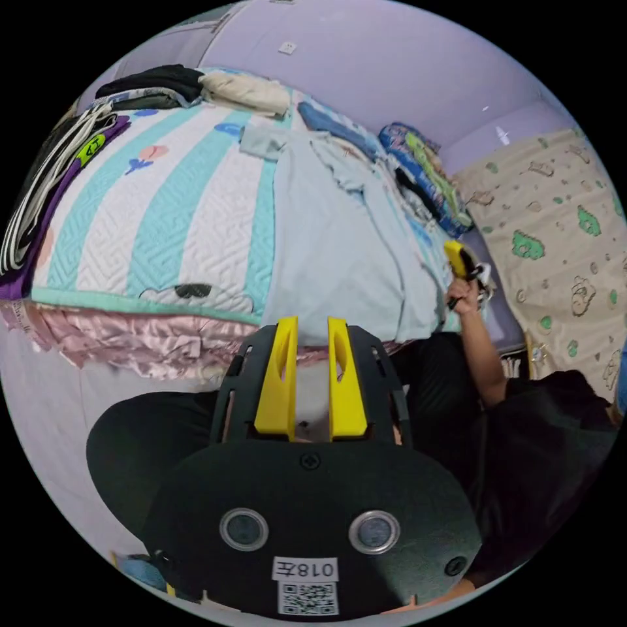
The camera is separated from pixel column 179, row 269 by eighteen centimetres.
In this image, the depth of pixel column 385, row 169 is roughly seventy-three centimetres.
A straight line from pixel column 391, row 215 to pixel column 341, row 194 would be twenty-five centimetres long.
The z-distance from the camera to pixel column 391, row 215 is fifty-eight centimetres.
Between pixel column 341, row 194 and pixel column 305, row 203, the one lying at greater depth is pixel column 341, row 194.
The scene depth at pixel column 226, row 213 is twenty-three centimetres.
